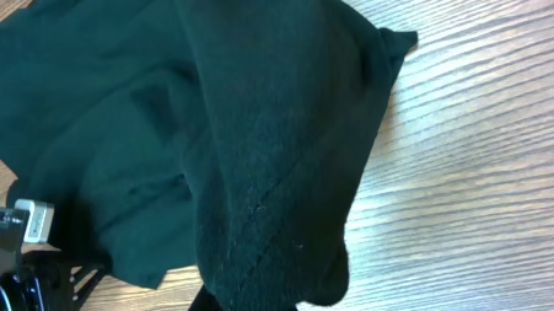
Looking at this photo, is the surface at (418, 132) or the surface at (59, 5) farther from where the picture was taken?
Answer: the surface at (59, 5)
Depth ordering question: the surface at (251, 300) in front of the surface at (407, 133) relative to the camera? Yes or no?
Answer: yes
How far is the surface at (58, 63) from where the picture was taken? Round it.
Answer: 46 centimetres
